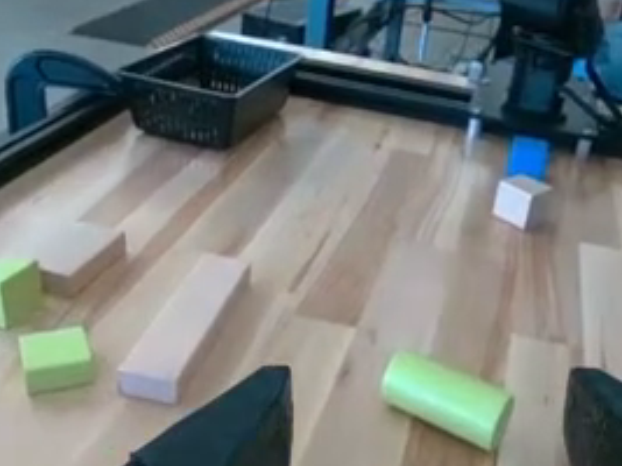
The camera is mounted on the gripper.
How wide does the light green cylinder at pixel (x=432, y=392) measure? -> approximately 0.028 m
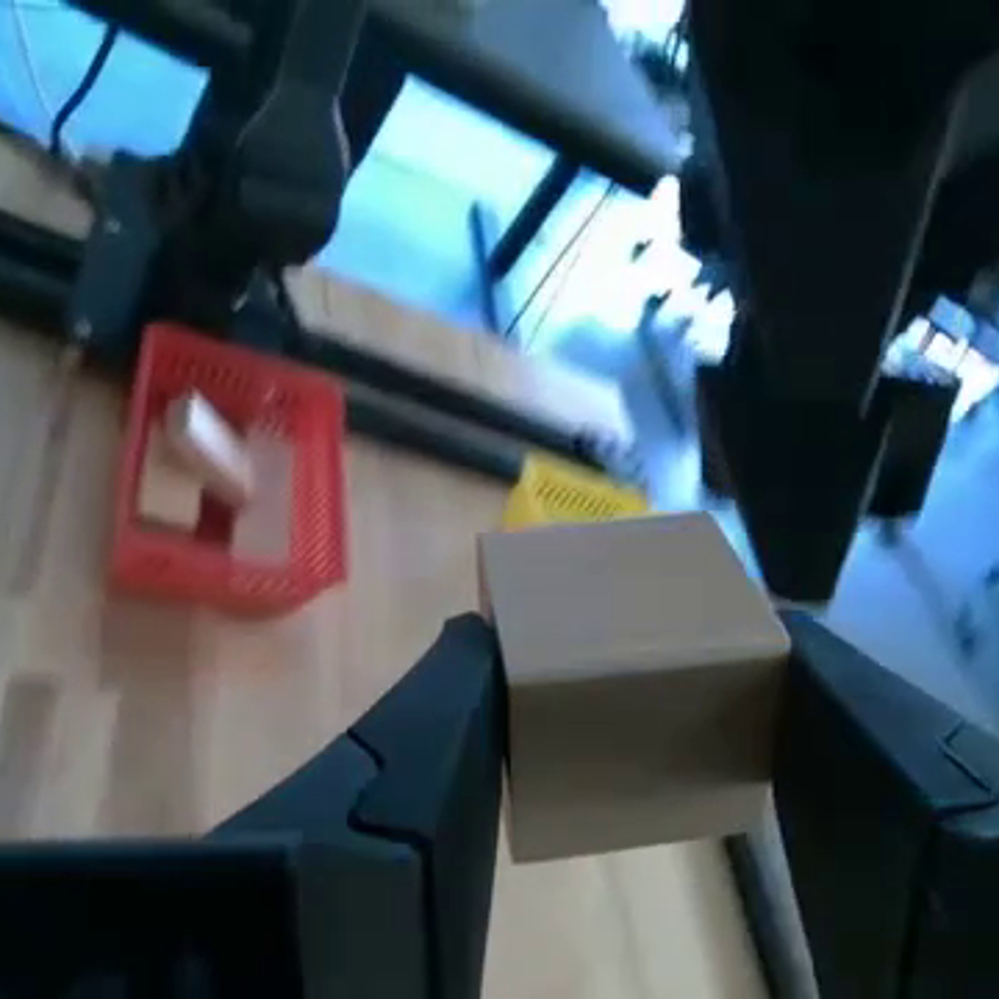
How wide does the tan cube at pixel (x=645, y=642) measure? -> approximately 0.028 m
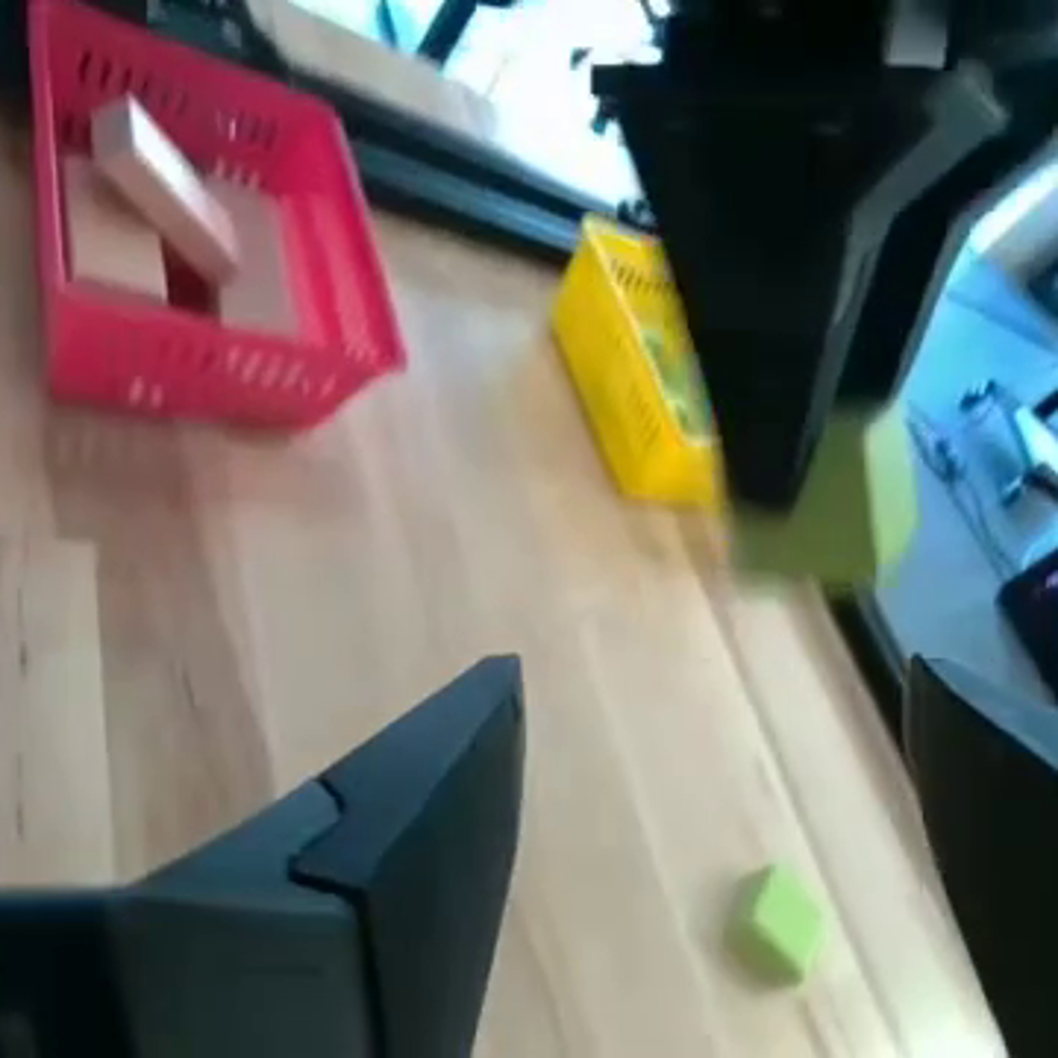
How wide does the light green block at pixel (x=777, y=927) measure? -> approximately 0.034 m
